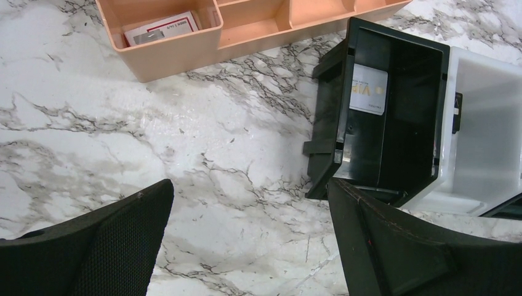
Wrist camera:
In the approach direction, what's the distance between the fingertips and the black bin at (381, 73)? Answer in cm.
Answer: 21.1 centimeters
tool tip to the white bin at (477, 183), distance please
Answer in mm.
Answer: 341 millimeters
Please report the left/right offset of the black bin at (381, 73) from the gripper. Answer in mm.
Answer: 160 millimeters to the right
